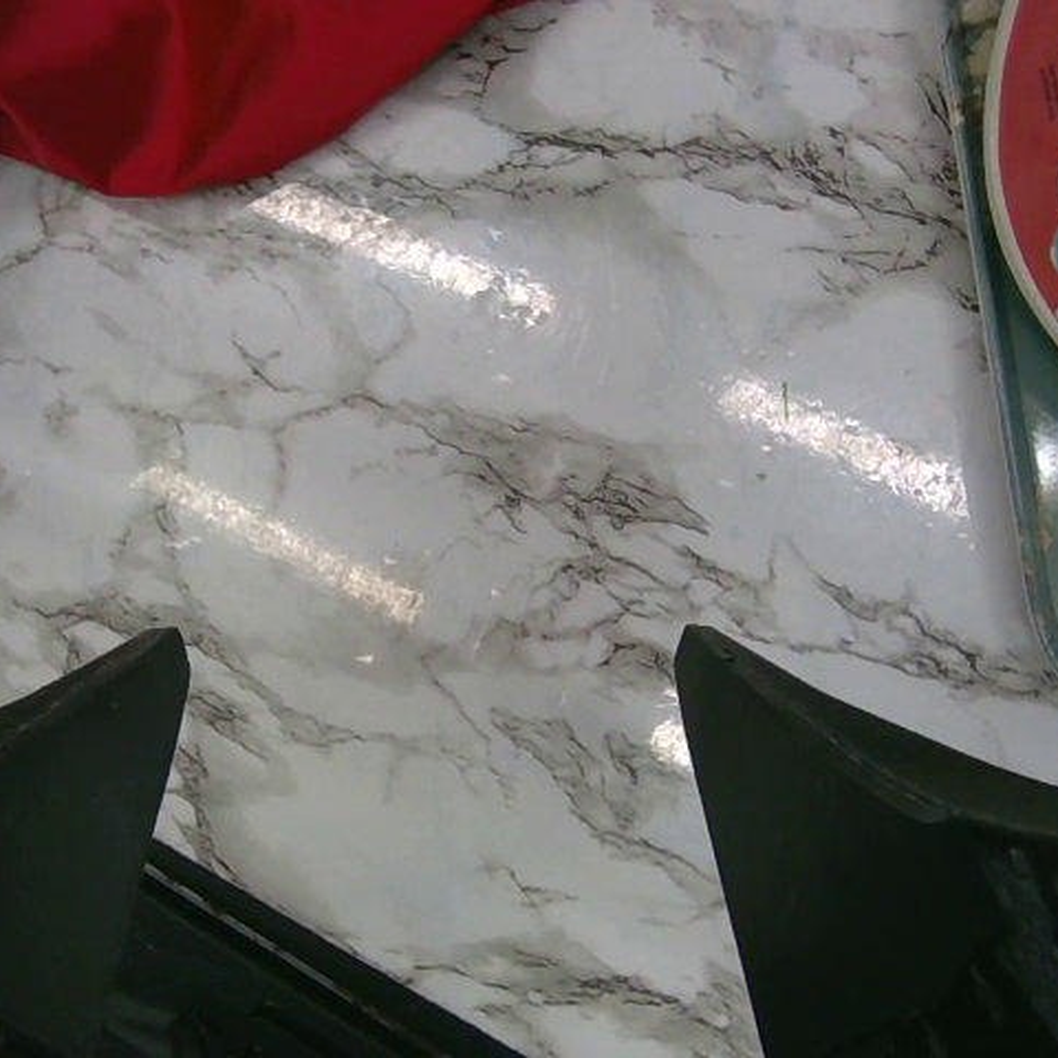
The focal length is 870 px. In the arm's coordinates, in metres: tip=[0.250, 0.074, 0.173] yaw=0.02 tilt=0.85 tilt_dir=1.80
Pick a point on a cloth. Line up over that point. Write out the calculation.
Cloth: at (131, 98)
Where the gripper would land: (549, 566)
Error right in the picture ≈ -0.141 m
Error up in the picture ≈ 0.166 m
Picture right, in the arm's axes = (cos(yaw), sin(yaw)) = (cos(0.02), sin(0.02)) = (1.000, 0.020)
Picture up, in the arm's axes = (-sin(yaw), cos(yaw)) = (-0.020, 1.000)
Move = error right · picture right + error up · picture up = -0.141 · (1.000, 0.020) + 0.166 · (-0.020, 1.000) = (-0.144, 0.163) m
New position = tip + move = (0.250, 0.074) + (-0.144, 0.163) = (0.106, 0.237) m
Length of the move = √((-0.144)² + 0.163²) = 0.217 m
Lined up to begin with (within 0.02 m)? 0.217 ≥ 0.02, so no
